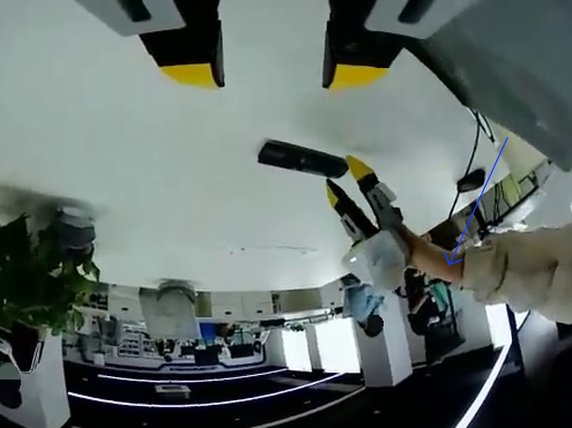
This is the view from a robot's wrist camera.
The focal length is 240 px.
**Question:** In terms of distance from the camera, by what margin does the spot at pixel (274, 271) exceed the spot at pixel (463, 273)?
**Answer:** 26.6 in

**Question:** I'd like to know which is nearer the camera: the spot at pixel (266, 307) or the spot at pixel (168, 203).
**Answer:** The spot at pixel (168, 203)

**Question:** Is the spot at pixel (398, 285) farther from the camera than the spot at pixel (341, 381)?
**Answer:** No

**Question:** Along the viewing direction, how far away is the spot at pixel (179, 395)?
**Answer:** 148.8 in

